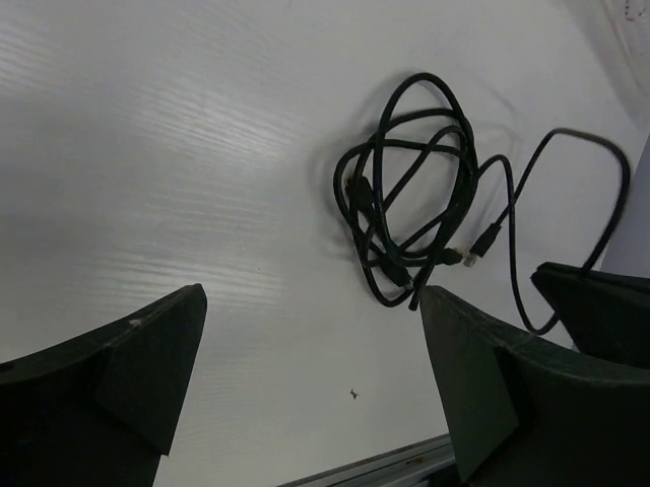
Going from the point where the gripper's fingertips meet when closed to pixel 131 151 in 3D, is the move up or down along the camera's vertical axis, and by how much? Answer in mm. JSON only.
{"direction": "up", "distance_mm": 59}

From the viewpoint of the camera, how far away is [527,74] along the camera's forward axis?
0.360 meters

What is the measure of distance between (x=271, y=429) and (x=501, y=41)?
13.78 inches

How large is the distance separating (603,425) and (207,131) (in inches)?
7.36

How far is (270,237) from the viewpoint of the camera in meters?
0.232

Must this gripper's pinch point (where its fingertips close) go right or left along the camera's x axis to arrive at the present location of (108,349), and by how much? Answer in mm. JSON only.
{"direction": "left", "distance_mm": 43}

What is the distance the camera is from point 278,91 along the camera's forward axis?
21.0cm

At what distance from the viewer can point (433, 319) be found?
0.444ft

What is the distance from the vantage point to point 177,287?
20.4 cm

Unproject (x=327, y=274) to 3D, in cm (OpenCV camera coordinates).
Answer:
(0.0, 1.7, 26.8)

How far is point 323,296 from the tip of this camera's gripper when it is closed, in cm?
12.3

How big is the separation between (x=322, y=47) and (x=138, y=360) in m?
0.190

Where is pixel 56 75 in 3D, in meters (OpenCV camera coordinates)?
(-0.104, -0.066, 0.150)

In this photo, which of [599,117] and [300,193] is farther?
[599,117]

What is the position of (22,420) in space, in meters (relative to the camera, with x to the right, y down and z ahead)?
(-0.048, 0.027, 0.062)

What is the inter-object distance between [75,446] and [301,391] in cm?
21.9

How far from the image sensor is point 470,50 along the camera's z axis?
0.985 feet

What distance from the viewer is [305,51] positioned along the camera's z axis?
21.4 cm

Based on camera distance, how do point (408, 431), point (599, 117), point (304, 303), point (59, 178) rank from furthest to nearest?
point (599, 117), point (408, 431), point (304, 303), point (59, 178)

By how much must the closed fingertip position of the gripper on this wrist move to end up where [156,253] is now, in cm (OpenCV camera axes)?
(-7.7, -1.4, 4.3)

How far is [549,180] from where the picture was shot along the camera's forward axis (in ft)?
1.471

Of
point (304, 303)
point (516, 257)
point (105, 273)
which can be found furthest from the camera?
point (516, 257)

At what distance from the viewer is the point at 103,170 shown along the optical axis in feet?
0.554

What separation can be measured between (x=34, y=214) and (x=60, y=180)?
17 mm

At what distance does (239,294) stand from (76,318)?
0.265 feet

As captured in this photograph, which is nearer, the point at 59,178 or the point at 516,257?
the point at 59,178
